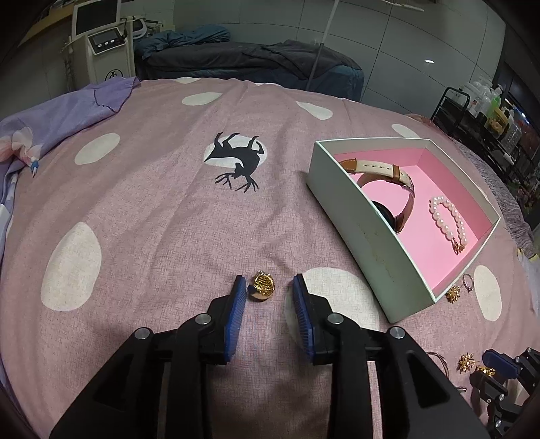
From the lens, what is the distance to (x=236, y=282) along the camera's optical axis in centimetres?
11.6

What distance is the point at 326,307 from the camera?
3.53 inches

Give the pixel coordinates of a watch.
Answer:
(388,182)

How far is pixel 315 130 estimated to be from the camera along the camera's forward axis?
0.256 meters

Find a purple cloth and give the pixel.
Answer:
(51, 115)

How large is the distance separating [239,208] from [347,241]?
3.42 inches

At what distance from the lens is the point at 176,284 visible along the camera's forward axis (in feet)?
0.373

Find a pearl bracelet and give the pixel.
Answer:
(451, 220)

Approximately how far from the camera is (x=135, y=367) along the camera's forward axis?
44 millimetres

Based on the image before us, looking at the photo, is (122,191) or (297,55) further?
(297,55)

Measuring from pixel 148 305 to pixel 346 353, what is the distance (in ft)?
0.354

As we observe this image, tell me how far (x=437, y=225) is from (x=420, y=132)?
0.966 feet

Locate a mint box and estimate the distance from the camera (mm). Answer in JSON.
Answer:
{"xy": [365, 233], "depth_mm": 129}

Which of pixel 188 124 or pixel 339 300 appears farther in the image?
pixel 188 124

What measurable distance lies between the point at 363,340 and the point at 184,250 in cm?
11.6

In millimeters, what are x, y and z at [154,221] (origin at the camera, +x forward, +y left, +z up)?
(138, 86, 5)

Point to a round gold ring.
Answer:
(261, 287)

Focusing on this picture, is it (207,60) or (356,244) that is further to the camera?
(207,60)

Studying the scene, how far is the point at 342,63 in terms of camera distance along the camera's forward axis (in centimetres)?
64.7

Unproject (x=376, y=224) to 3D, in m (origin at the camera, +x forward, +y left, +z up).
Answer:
(0.116, -0.066, 0.002)

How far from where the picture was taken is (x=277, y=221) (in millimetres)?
156

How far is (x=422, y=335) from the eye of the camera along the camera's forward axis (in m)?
0.107
